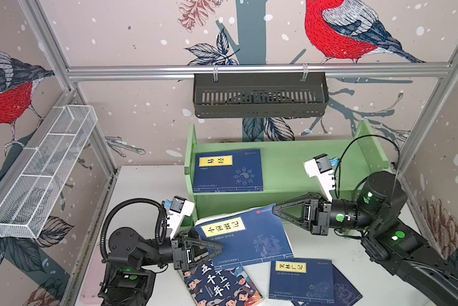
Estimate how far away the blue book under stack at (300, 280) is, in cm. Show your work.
Opposite edges: (268, 280), (332, 280)
Real span ≈ 18.9 cm
Apparent span = 332 − 268 = 64 px
Focal length ≈ 300 px
Distance from the camera = focal length × real span / apparent span = 300 × 18.9 / 64 = 88.6 cm
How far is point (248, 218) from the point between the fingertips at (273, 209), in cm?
5.4
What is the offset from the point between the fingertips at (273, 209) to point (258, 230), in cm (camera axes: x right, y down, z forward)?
-2.9, 4.4, 1.8
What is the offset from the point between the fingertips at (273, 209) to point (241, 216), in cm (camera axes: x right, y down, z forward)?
-6.3, 1.6, 2.0
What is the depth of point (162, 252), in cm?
63.2
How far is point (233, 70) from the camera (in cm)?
95.1
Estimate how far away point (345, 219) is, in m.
0.569
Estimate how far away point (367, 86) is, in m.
1.013
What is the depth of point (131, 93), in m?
1.020
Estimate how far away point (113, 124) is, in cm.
111.0
